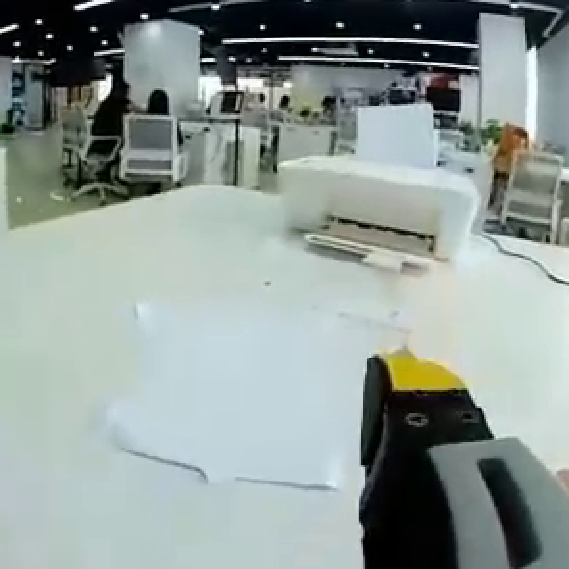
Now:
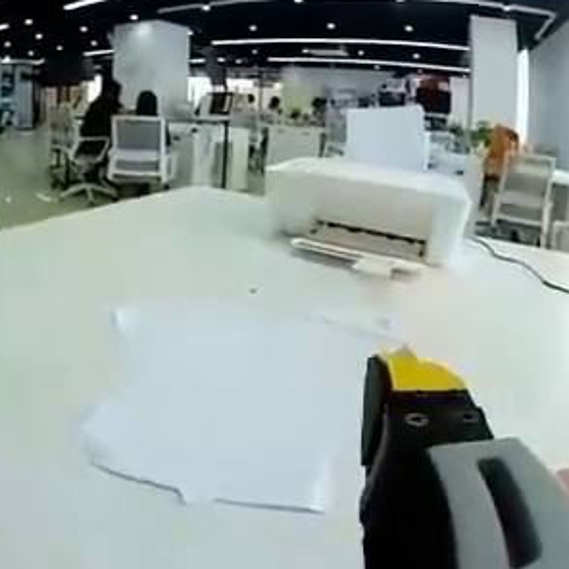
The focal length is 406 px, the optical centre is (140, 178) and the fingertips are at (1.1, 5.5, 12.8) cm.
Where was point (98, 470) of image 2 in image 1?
[125, 452]
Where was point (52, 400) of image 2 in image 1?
[77, 390]
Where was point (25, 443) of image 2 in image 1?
[52, 430]
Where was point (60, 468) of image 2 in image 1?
[86, 452]
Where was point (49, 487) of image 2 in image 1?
[75, 470]
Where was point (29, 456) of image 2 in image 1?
[56, 442]
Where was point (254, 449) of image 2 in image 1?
[272, 431]
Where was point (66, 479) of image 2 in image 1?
[92, 463]
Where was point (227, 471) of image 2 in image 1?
[246, 454]
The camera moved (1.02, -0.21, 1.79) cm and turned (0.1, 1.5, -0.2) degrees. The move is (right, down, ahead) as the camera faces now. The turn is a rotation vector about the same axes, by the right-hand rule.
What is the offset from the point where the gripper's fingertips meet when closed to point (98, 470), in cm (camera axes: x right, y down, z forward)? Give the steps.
Same point in image 1: (125, 452)
Lens distortion: too large to triangulate
Depth ≈ 24.5 cm
Right of the camera ≈ -3.1 cm
Down from the camera ≈ 21.8 cm
Offset = (right, down, depth) - fingertips = (-3.1, 21.8, 24.5) - (1.1, 5.5, 12.8) = (-4.2, 16.3, 11.7) cm
If I closed now, would that point be between the fingertips? no
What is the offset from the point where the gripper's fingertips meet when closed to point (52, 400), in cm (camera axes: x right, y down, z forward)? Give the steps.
Same point in image 1: (77, 390)
Lens distortion: too large to triangulate
Depth ≈ 32.3 cm
Right of the camera ≈ -8.0 cm
Down from the camera ≈ 20.2 cm
Offset = (right, down, depth) - fingertips = (-8.0, 20.2, 32.3) - (1.1, 5.5, 12.8) = (-9.1, 14.7, 19.5) cm
If I closed now, would that point be between the fingertips? no
